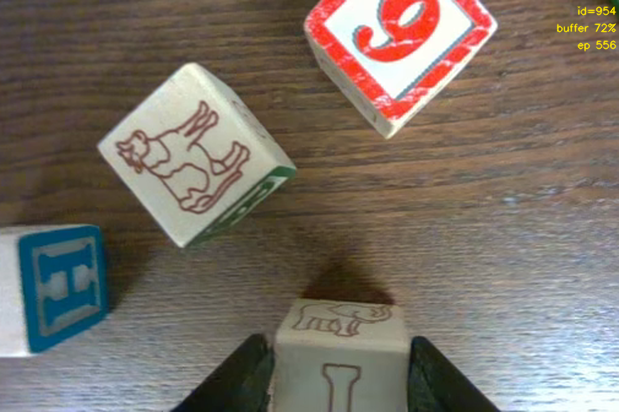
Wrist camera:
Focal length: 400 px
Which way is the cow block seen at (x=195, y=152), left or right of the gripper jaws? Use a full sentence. To center on the cow block seen at (x=195, y=152), the arm must translate left.
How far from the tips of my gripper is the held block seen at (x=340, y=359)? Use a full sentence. The held block seen at (x=340, y=359) sits 0.8 cm from the gripper's fingertips.
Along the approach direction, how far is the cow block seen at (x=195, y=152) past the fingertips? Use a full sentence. The axial distance from the jaws to the cow block seen at (x=195, y=152) is 1.3 cm.
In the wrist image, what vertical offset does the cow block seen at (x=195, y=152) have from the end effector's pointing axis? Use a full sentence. On the wrist cam picture, the cow block seen at (x=195, y=152) is away from where the fingers aim, vertically, by 4.6 cm up.
